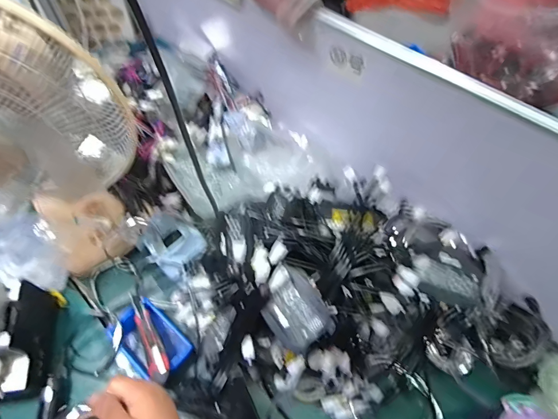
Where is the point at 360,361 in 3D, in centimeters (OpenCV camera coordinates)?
(13.9, 26.4, 62.7)

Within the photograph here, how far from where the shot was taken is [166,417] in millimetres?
384

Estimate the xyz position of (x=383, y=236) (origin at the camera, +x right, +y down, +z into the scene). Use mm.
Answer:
(161, 43, 569)

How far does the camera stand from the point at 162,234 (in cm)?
77.3

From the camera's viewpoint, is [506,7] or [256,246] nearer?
[256,246]

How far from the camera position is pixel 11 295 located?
597 mm

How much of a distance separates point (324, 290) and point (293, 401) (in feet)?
0.856

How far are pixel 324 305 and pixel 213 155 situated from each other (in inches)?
18.05

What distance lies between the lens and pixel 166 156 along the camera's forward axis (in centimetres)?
78.3

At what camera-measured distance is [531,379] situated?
0.678m

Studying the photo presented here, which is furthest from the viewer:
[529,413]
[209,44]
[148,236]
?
[209,44]

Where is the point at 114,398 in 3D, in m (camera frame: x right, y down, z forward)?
(-0.179, 0.206, 0.370)

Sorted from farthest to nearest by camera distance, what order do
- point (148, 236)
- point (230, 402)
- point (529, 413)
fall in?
point (148, 236) → point (230, 402) → point (529, 413)

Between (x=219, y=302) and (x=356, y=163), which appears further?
(x=356, y=163)

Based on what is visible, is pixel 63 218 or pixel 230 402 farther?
pixel 63 218

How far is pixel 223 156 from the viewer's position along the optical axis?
0.838 meters

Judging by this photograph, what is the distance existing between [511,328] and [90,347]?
828 millimetres

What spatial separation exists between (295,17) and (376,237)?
37.9 cm

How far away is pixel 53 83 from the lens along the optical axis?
20.82 inches

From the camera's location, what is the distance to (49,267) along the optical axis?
71.9 cm

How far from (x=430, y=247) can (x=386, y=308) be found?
121 millimetres

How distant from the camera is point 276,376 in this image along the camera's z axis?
1.996 feet

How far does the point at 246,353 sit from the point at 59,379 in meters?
0.381
